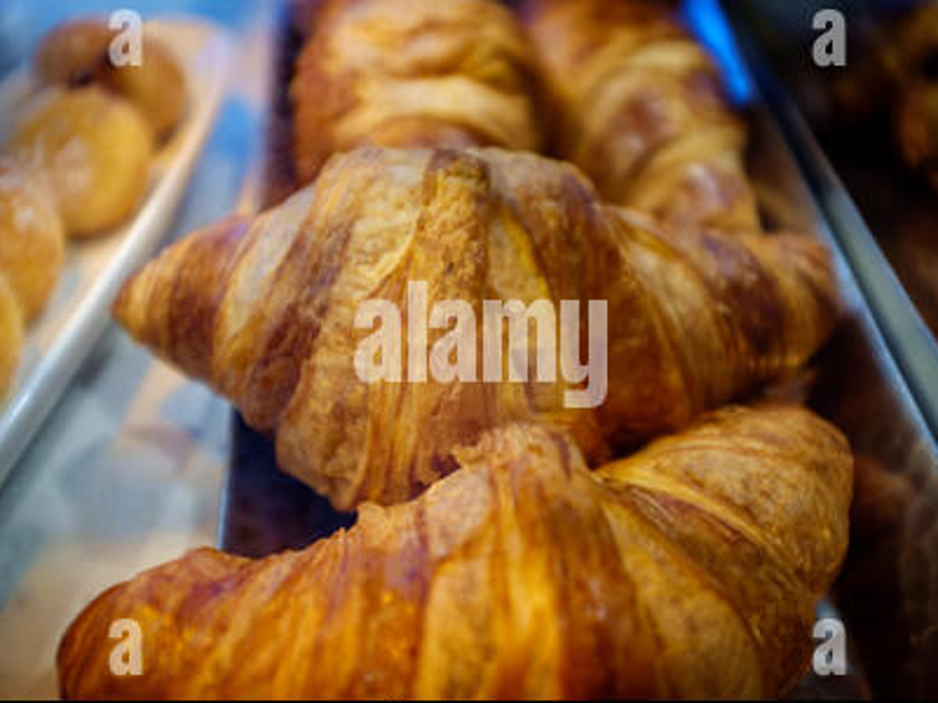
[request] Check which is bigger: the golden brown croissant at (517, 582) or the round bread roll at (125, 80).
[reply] The golden brown croissant.
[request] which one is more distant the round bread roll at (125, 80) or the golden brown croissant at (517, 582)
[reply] The round bread roll.
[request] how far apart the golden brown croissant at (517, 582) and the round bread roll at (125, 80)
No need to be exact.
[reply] Around 31 cm.
